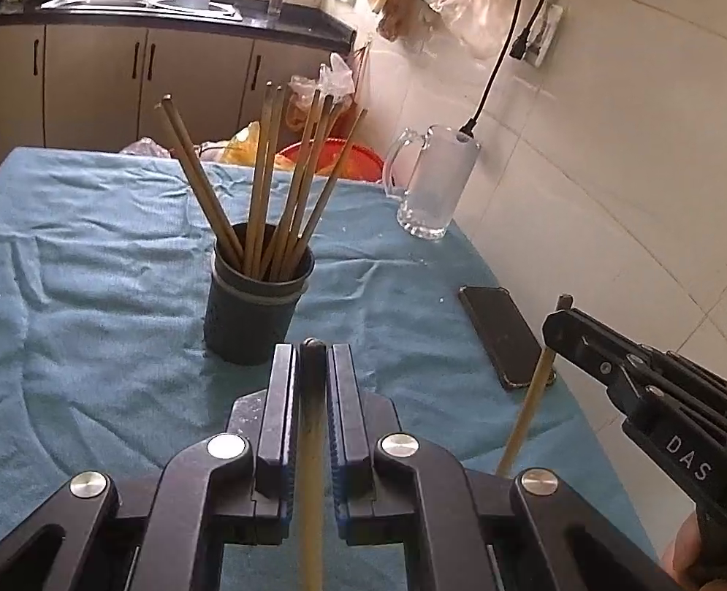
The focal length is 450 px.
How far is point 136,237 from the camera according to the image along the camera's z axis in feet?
1.494

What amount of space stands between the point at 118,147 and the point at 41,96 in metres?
0.362

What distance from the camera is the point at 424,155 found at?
610mm

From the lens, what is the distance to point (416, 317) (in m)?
0.515

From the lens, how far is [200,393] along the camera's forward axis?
34.8cm

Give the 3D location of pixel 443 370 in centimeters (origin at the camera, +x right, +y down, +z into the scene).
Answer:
(8.5, 7.9, 46.3)

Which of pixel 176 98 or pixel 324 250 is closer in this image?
pixel 324 250

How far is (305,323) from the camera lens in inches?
17.76

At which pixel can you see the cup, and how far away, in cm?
(253,310), 34.1 cm

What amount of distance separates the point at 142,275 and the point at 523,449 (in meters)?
0.419

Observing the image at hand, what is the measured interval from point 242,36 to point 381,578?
1.504 metres

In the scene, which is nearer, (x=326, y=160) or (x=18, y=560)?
(x=18, y=560)

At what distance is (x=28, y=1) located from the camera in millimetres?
1073

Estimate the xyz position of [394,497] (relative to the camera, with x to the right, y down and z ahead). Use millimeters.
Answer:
(6, 37, 75)

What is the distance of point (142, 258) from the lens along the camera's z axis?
43.6 cm

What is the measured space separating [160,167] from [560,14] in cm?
68.8

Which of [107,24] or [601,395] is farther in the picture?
[107,24]

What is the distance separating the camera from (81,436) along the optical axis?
276mm
